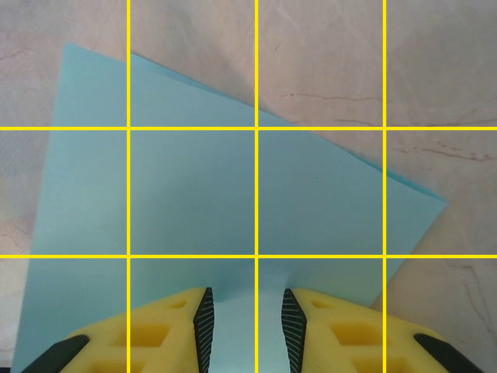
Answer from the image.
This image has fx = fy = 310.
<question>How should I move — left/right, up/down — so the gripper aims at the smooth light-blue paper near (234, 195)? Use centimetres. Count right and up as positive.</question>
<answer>[-0.5, 3.2]</answer>
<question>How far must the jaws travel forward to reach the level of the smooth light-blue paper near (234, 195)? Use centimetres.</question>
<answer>0.9</answer>
